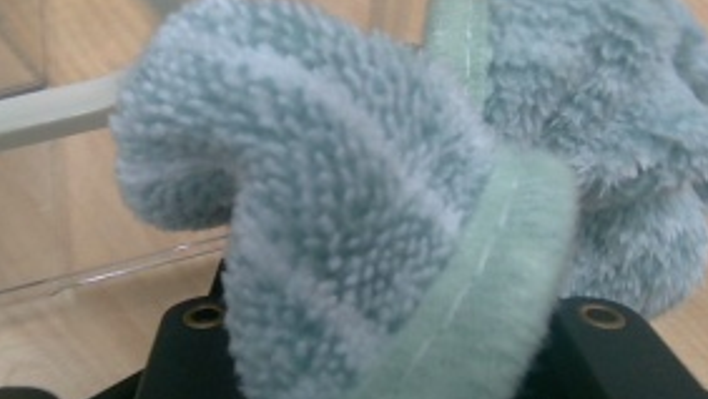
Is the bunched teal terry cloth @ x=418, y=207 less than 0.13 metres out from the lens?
Yes.
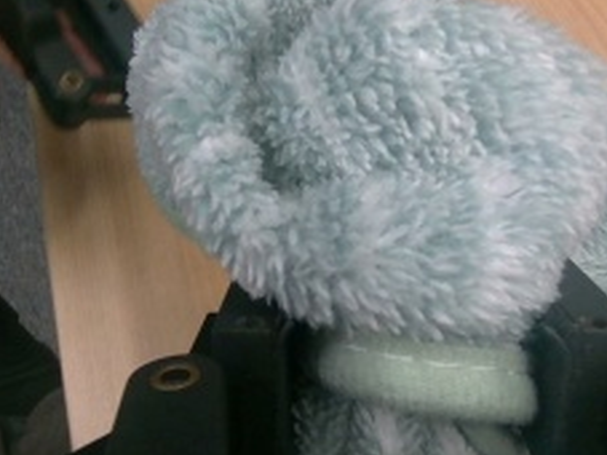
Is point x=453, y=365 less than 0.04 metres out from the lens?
No.
